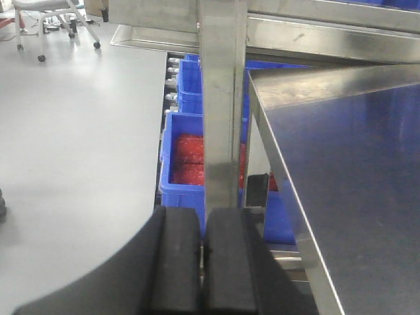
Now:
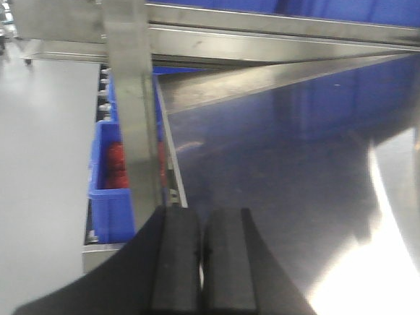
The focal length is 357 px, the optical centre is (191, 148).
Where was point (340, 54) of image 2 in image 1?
out of view
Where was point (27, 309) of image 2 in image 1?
on the gripper
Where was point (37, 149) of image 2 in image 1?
[101, 132]
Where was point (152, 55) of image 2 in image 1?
[246, 47]
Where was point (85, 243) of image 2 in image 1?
hidden
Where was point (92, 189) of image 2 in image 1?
[163, 182]
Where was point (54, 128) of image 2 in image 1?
[118, 113]
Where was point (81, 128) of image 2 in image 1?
[143, 114]
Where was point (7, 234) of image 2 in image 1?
[71, 213]
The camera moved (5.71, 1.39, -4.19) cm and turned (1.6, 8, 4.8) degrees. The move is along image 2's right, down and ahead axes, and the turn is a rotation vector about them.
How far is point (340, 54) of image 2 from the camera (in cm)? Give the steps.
In image 1: out of view, so can't triangulate
Depth by eye: about 66.8 cm
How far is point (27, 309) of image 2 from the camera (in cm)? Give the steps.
In image 1: it moves with the camera, so can't triangulate
Depth by eye: about 6.4 cm
